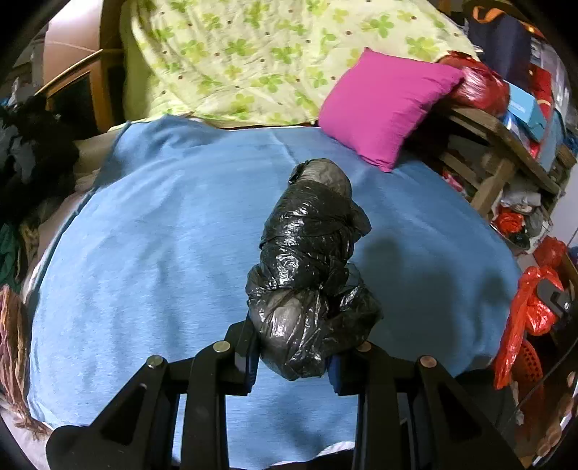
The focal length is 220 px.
Q1. Please give distance of pixel (468, 253) from pixel (239, 435).
1. 0.202 m 2. 0.934 m 3. 0.434 m
A1. 3

Q2. Please give distance of pixel (382, 303) from pixel (216, 256).
1. 0.140 m 2. 0.207 m
A2. 2

Q3. Please give distance of pixel (408, 279) from pixel (428, 174).
1. 0.833 m 2. 0.438 m 3. 1.585 m
A3. 2

Q4. I'd like the distance from the camera to pixel (408, 279).
1. 0.257 m 2. 0.400 m
A4. 1

Q5. How far into the scene is pixel (314, 417), counting from the camera?
1. 0.095 m 2. 0.152 m
A5. 2

